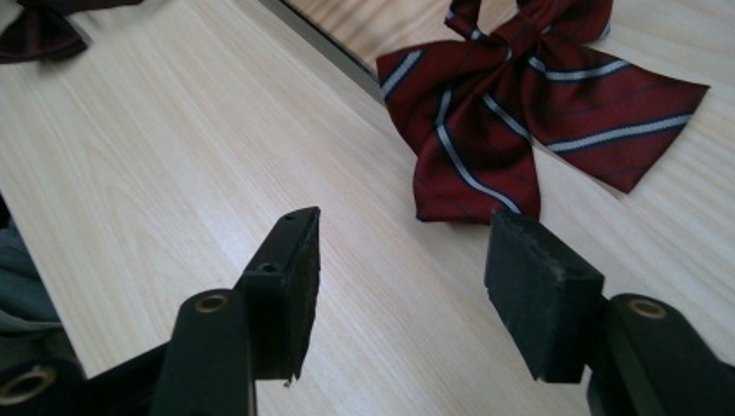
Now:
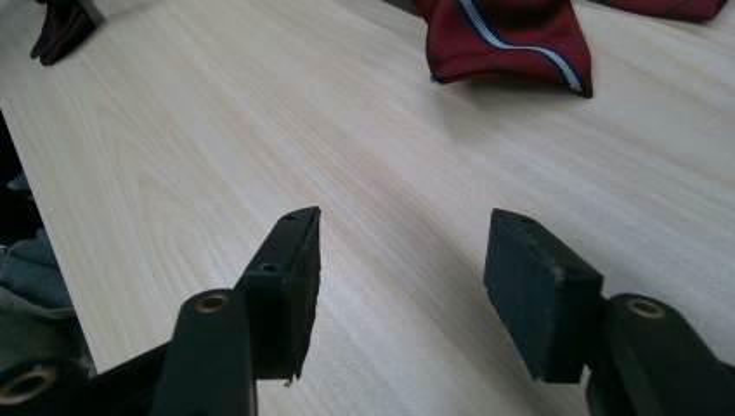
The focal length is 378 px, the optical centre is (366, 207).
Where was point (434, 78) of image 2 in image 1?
[419, 218]
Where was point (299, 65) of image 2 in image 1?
[295, 148]
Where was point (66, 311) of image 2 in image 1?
[45, 324]
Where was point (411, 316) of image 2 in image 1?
[384, 398]
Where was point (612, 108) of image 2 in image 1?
hidden
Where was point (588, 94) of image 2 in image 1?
hidden
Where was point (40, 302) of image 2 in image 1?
[17, 313]
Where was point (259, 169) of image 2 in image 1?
[257, 247]
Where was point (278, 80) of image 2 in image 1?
[275, 160]
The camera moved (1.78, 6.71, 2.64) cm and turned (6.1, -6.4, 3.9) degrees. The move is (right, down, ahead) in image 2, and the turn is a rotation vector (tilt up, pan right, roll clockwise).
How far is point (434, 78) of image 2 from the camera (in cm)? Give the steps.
Same point in image 1: (419, 218)
Lens distortion: small
Corrected for the turn = (419, 218) rotated by (-6.1, 6.4, -3.9) degrees = (466, 254)
Shift in y = 254 - 78 = 176 px
Pixels from centre = 254 - 207 = 47 px
Depth = (focal length · move down - pixels from centre · move ahead) / shift = (378 · 6.71 - 47 · 2.64) / 176 = (2536.38 - 124.08) / 176 = 2412.3 / 176 = 13.7 cm
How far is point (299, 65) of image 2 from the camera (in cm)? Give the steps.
Same point in image 1: (295, 148)
Lens distortion: small
Corrected for the turn = (295, 148) rotated by (-6.1, 6.4, -3.9) degrees = (336, 193)
Shift in y = 193 - 65 = 128 px
Pixels from centre = 193 - 207 = -14 px
Depth = (focal length · move down - pixels from centre · move ahead) / shift = (378 · 6.71 - (-14) · 2.64) / 128 = (2536.38 - (-36.96)) / 128 = 2573.34 / 128 = 20.1 cm
